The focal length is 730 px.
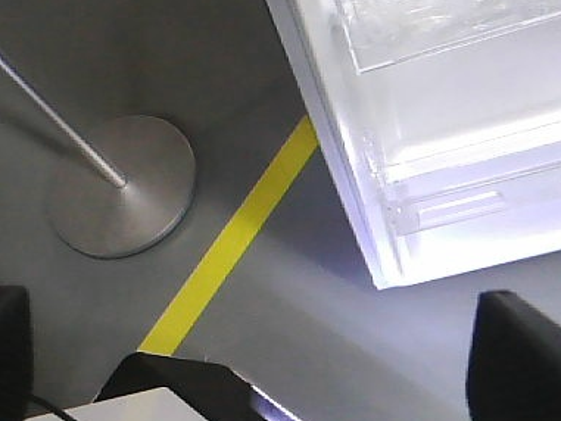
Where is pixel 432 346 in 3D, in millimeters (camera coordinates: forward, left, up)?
(1059, -214, -192)

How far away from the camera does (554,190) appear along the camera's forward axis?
2.162 ft

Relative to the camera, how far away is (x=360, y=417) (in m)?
1.045

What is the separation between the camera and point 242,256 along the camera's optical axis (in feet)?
3.930

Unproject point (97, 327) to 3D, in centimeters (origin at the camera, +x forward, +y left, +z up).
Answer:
(120.0, 29.6, -19.0)

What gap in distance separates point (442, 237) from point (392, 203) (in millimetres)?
224

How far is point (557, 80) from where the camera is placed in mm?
629

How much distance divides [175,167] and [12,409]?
3.824ft

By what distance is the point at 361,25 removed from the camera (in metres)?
0.403

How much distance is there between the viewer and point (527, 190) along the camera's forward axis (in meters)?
0.649

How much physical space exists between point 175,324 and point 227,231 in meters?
0.171

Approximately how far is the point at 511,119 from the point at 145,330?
722mm

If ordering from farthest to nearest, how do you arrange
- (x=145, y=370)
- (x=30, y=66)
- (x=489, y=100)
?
(x=30, y=66), (x=145, y=370), (x=489, y=100)

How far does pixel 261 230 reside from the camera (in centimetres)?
120.9

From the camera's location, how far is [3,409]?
11.0cm

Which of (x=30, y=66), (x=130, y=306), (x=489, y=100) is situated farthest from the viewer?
(x=30, y=66)

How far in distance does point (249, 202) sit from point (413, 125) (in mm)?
613

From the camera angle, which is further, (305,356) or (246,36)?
(246,36)

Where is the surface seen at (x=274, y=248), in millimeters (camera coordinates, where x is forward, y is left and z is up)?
(1188, 8, -61)

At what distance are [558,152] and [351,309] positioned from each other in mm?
524

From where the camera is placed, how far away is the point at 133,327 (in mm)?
1187

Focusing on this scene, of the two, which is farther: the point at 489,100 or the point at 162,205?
the point at 162,205

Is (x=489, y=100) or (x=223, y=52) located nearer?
(x=489, y=100)
